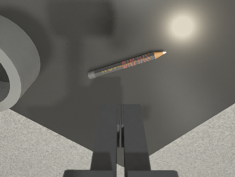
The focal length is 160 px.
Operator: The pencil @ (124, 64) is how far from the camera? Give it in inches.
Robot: roughly 7.5 inches
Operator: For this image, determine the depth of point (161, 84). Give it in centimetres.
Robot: roughly 21.6 centimetres
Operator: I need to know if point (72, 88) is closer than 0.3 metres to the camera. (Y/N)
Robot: Y
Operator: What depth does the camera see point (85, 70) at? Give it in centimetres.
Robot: roughly 20.4 centimetres
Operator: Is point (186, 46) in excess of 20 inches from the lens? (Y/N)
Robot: N
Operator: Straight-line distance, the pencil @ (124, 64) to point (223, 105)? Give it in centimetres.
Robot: roughly 16.3 centimetres
